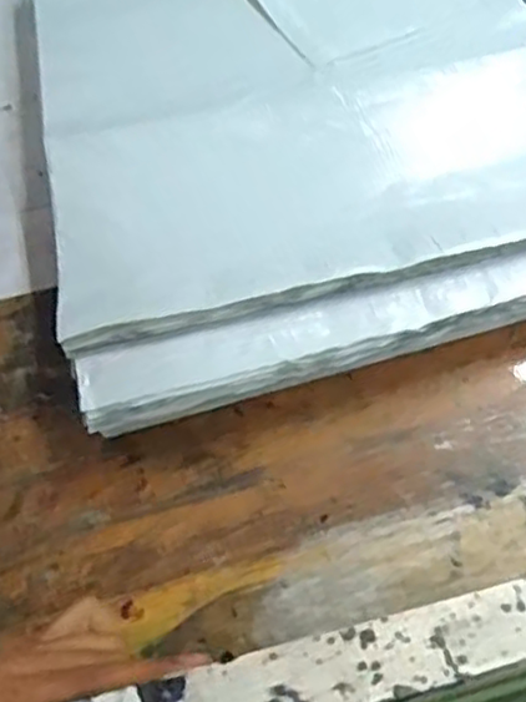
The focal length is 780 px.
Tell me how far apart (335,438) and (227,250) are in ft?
0.452

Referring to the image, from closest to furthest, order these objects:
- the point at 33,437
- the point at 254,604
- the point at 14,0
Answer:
the point at 254,604 → the point at 33,437 → the point at 14,0

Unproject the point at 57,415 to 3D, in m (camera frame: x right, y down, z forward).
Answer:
(-0.127, 0.038, 0.511)

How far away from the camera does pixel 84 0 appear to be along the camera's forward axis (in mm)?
659

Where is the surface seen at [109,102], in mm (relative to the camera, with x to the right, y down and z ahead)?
(-114, -186, 578)

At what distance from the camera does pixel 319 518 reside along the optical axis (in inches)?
18.14

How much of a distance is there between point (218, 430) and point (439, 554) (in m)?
0.151

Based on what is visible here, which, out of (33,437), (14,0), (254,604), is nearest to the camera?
(254,604)

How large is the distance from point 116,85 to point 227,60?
0.086 meters

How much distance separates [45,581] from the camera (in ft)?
1.508

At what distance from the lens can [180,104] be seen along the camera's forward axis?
0.565m

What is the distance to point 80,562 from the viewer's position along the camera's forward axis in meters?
0.462

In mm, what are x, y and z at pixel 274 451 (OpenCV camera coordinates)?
(8, 60, 484)

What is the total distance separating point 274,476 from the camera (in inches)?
18.75

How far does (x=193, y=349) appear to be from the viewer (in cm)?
47.7

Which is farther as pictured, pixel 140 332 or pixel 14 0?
pixel 14 0

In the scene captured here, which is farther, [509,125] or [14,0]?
[14,0]

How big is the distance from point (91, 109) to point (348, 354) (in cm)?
27.6

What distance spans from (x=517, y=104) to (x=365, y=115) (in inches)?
4.67

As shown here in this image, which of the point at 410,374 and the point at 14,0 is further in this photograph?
the point at 14,0

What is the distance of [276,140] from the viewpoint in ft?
1.796

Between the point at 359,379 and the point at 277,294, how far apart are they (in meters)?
0.080

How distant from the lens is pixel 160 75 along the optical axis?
584 millimetres
